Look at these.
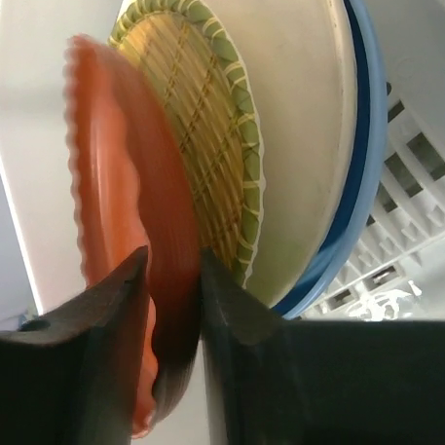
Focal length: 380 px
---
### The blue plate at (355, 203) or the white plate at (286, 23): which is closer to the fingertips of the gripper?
blue plate

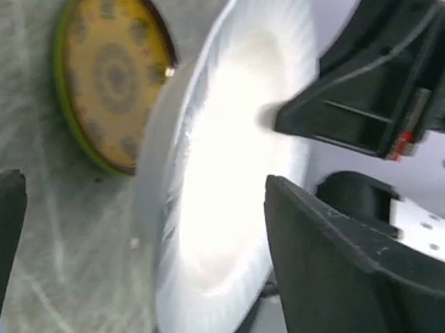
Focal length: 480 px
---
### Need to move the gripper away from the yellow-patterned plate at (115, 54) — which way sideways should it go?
right

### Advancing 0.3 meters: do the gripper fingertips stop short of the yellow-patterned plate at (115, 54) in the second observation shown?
no

